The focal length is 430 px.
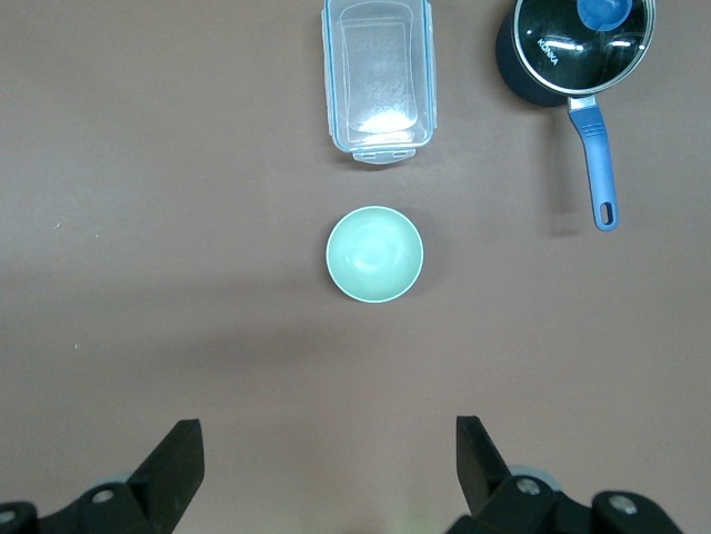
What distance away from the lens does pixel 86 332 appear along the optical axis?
2.159ft

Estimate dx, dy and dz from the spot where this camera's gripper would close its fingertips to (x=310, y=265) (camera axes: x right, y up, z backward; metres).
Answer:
(-0.061, 0.065, -0.481)

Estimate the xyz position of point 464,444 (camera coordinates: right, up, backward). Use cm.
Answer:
(3.3, -5.5, -13.4)

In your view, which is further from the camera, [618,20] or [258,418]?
[258,418]

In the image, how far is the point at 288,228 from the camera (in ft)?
2.093

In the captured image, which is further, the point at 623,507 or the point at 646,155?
the point at 646,155

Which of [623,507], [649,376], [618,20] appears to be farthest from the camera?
[649,376]

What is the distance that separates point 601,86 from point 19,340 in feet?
2.977

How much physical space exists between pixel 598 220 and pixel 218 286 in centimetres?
53.5

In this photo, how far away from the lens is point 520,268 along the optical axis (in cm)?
64.3

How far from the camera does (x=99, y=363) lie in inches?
26.14

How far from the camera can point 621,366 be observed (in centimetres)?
65.9

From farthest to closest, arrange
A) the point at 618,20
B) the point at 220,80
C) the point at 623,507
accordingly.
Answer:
the point at 220,80 > the point at 618,20 > the point at 623,507

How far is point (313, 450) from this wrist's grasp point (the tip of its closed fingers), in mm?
563

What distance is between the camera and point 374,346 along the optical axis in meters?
0.658

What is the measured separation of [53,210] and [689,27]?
3.121 feet

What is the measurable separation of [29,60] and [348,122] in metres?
0.470

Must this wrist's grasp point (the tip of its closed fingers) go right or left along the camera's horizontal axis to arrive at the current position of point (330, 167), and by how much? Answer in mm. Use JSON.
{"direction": "left", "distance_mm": 30}

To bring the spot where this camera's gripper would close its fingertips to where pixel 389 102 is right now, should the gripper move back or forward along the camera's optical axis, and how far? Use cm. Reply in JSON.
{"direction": "forward", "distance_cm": 40.1}

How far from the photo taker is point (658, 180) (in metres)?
0.624

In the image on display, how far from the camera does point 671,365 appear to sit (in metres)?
0.658

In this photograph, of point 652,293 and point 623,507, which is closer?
point 623,507

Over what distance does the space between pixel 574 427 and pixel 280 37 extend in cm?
73.5

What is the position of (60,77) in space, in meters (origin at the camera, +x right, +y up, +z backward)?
(-0.428, 0.275, -0.612)

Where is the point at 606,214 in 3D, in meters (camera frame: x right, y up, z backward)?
(0.316, 0.070, -0.544)

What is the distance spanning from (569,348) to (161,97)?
71.2 centimetres

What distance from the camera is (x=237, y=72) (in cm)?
61.0
